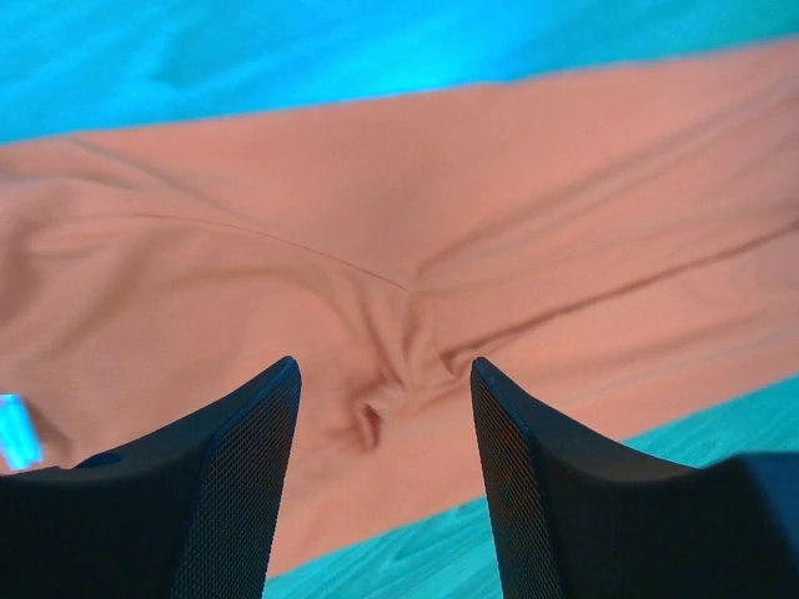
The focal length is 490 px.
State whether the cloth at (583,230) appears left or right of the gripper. Hmm, right.
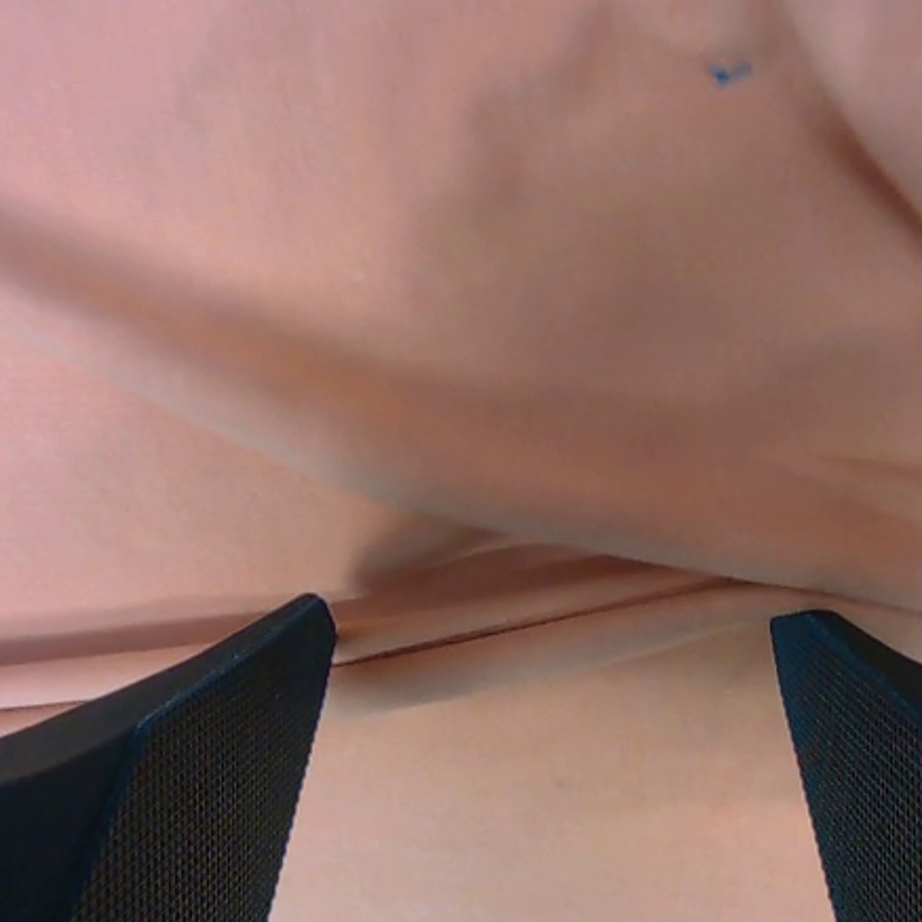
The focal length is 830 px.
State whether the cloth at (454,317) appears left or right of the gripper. Hmm, left.
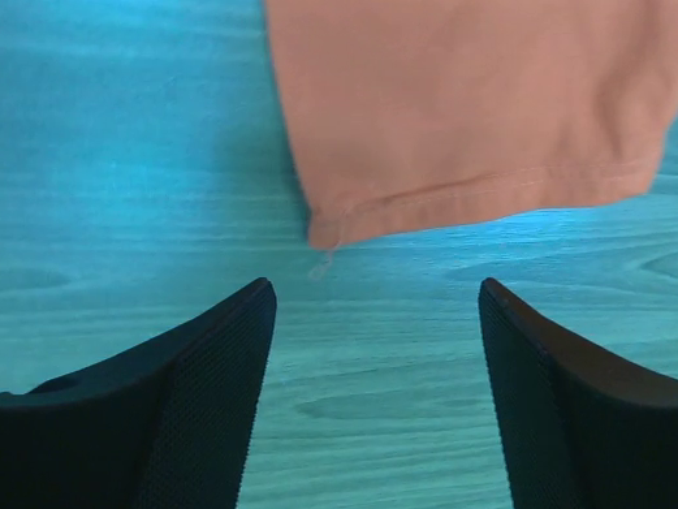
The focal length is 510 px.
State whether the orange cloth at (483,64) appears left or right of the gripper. Hmm, right.
